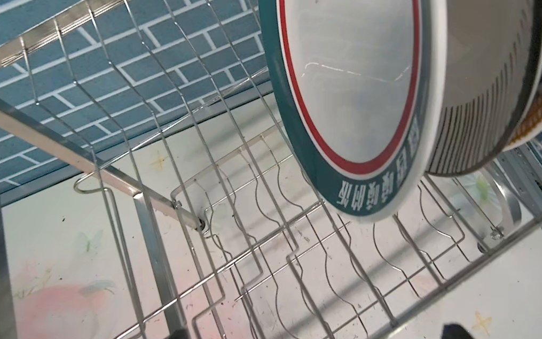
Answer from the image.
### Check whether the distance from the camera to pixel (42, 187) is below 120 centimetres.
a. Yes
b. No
a

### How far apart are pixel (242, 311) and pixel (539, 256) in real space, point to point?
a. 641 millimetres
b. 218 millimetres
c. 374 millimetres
c

